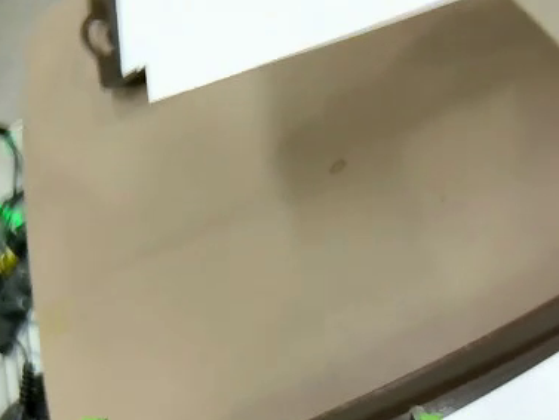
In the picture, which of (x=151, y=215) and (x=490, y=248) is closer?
(x=490, y=248)

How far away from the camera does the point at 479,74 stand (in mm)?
453

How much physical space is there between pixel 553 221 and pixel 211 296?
291 millimetres

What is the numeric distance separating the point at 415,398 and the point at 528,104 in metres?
0.263

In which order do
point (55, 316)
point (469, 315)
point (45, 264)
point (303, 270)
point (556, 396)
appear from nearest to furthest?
point (556, 396) → point (469, 315) → point (303, 270) → point (55, 316) → point (45, 264)

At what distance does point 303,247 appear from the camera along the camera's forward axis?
445mm

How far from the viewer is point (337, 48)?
53.1 cm

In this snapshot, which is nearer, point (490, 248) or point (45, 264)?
point (490, 248)

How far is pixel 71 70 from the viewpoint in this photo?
71.6 centimetres

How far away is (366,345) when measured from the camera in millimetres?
387

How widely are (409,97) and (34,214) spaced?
0.452 metres

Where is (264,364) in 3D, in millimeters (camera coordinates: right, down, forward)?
(-11, 122, 412)

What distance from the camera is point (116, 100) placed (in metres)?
0.636

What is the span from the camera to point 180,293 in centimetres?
47.3

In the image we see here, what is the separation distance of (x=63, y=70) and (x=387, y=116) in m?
0.501

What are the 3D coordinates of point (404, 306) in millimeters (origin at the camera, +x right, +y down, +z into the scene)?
(94, 71, 390)

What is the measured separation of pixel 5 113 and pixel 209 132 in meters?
2.568

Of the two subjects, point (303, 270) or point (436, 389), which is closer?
point (436, 389)

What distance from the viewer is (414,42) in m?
0.497

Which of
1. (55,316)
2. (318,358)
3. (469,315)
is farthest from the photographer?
(55,316)

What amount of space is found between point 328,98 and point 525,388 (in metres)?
0.314

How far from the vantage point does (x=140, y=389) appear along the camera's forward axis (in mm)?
445

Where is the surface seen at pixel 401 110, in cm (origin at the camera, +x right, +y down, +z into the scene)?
(10.9, -9.0, 46.8)
